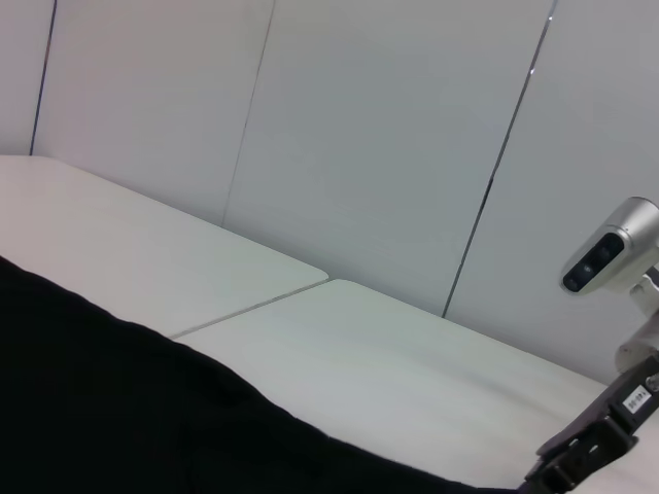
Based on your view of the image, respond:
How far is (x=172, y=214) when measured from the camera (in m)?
0.986

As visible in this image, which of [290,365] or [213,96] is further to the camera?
[213,96]

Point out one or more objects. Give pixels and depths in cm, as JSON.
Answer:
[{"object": "shirt", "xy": [113, 412], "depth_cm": 42.9}]

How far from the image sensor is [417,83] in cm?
87.2

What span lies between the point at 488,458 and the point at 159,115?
0.748 meters

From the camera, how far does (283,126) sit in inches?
37.41

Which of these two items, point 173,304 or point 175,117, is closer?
point 173,304

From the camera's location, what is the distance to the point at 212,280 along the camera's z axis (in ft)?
2.476

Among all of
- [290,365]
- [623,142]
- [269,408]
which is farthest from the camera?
[623,142]

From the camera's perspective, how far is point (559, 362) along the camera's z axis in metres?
0.853

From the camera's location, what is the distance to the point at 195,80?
989 millimetres

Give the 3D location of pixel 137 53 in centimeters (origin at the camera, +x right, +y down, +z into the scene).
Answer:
(-29.6, -31.7, 101.4)

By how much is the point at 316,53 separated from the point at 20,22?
490 millimetres

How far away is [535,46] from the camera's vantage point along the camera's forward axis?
0.813 meters

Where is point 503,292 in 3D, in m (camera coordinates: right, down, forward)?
(0.249, 0.058, 0.871)

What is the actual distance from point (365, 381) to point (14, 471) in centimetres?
32.7

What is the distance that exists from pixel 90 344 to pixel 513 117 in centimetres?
60.1

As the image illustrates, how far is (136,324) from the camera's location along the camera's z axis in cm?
54.9
